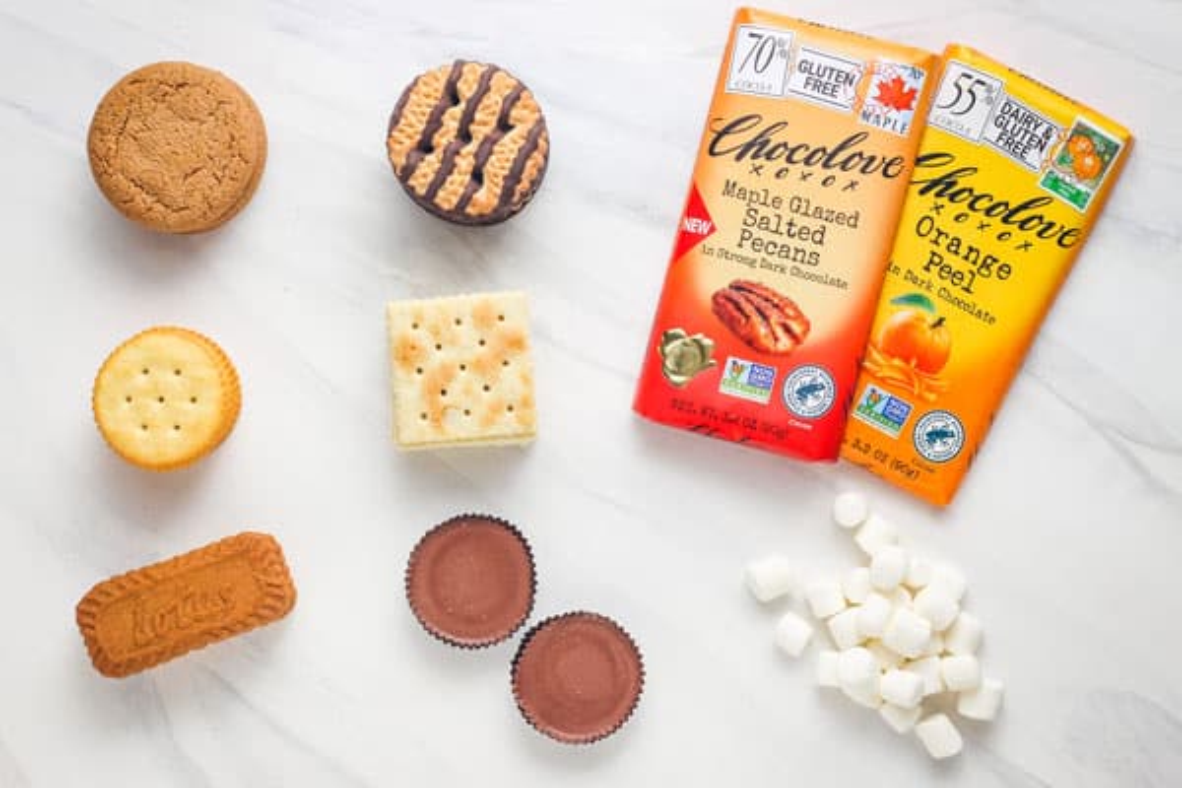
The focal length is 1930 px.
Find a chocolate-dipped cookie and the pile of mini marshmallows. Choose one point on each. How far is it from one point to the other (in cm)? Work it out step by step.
Chocolate-dipped cookie: pixel (467, 142), depth ≈ 63.4 cm
Pile of mini marshmallows: pixel (887, 631), depth ≈ 64.4 cm
Gap across the image ≈ 21.4 cm
Depth gap = 64.4 − 63.4 = 1.0 cm
Distance = √(gap across the image² + depth gap²) = √(21.4² + 1.0²) = 21.4 cm
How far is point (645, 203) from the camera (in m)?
0.655
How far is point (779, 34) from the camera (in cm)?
62.9
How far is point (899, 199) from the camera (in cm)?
63.3
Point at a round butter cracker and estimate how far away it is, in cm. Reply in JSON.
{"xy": [166, 398], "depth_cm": 63.4}
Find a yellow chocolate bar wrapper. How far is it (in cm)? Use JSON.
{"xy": [976, 266], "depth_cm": 63.0}
